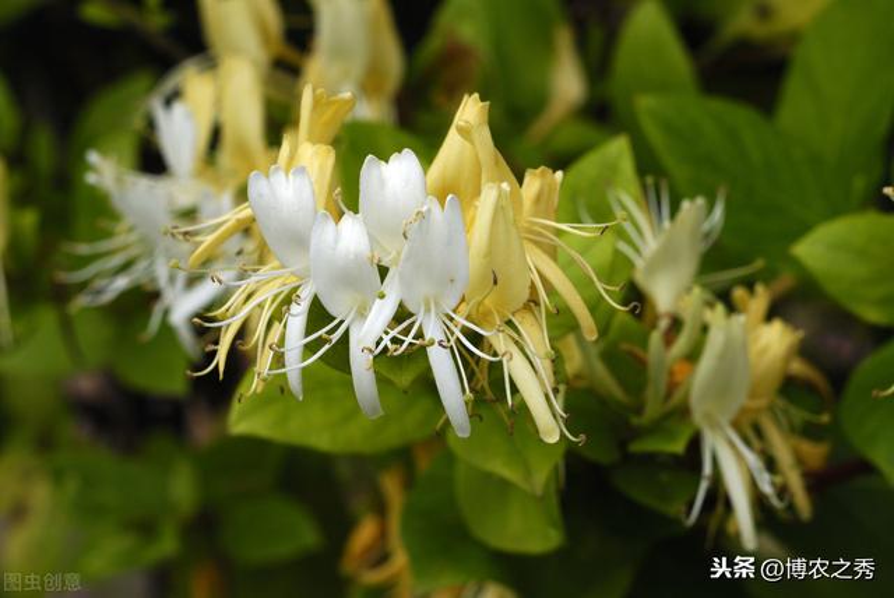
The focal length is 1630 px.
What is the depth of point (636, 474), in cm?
27.0
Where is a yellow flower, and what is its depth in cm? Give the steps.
Location: (768, 384)
Endpoints: (755, 287), (802, 519)
Span in the image = sqrt((802 - 755)**2 + (519 - 287)**2) = 237 px
Real span ~ 3.9 cm
Distance = focal length * real span / span in the image = 1630 * 3.9 / 237 = 26.8 cm
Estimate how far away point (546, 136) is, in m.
0.361
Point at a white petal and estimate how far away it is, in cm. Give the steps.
Location: (446, 377)
Endpoints: (428, 313), (464, 438)
Span in the image = sqrt((464 - 428)**2 + (438 - 313)**2) = 130 px
Real span ~ 1.8 cm
Distance = focal length * real span / span in the image = 1630 * 1.8 / 130 = 22.6 cm
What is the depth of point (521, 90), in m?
0.374
